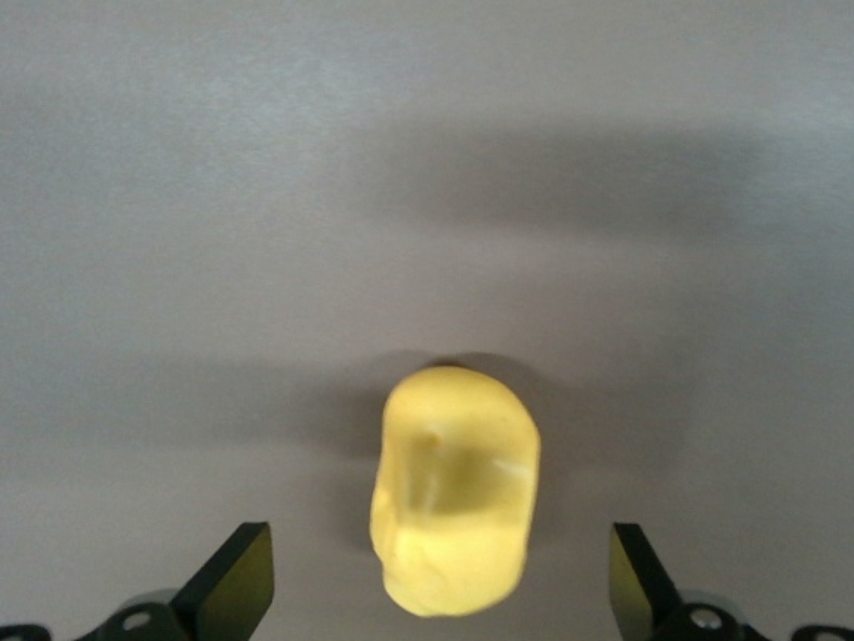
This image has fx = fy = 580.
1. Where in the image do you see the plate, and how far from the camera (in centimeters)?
The camera can't see the plate from here.
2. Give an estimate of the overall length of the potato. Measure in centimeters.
Approximately 7.9 cm.
